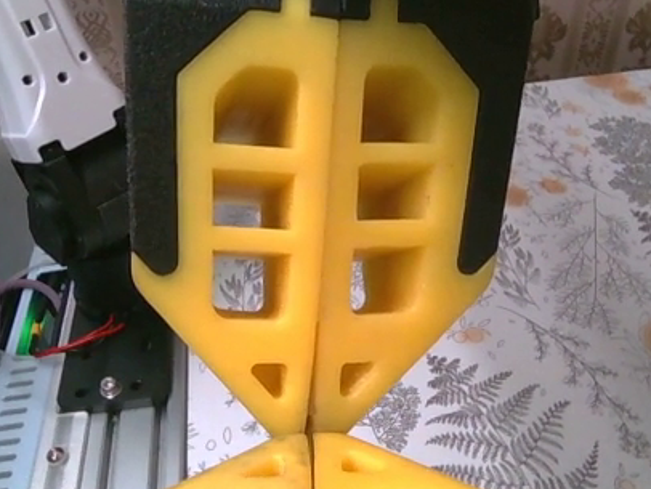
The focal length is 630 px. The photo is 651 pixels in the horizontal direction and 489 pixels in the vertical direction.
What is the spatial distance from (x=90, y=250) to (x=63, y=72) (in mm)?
103

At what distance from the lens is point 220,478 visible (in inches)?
3.02

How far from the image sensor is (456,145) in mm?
85

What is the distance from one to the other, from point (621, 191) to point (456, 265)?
0.51m

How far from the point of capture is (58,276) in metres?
0.49

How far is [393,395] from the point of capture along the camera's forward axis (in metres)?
0.40

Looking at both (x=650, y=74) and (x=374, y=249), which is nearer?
(x=374, y=249)

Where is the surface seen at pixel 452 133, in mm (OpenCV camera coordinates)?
(17, -15, 84)

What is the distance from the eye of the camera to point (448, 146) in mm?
85

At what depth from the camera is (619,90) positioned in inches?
26.09

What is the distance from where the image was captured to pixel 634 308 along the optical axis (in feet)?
1.45

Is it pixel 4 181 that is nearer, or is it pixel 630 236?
pixel 630 236

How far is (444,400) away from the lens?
1.293ft

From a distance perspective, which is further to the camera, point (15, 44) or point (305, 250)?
point (15, 44)

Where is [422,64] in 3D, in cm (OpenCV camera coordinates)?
(1.2, -2.3, 8.1)

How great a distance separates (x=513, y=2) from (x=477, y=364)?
0.36 metres

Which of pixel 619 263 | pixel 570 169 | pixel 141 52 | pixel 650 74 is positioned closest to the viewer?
pixel 141 52

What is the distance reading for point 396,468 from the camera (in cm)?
7.9

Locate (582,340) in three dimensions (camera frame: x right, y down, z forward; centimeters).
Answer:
(17.1, 6.4, 42.3)

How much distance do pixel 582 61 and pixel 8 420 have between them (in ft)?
2.35

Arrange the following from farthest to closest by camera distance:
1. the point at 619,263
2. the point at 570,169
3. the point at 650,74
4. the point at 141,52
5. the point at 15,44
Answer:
the point at 650,74 → the point at 570,169 → the point at 619,263 → the point at 15,44 → the point at 141,52

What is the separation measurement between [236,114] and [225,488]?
4.8 cm

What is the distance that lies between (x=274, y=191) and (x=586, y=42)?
0.77m
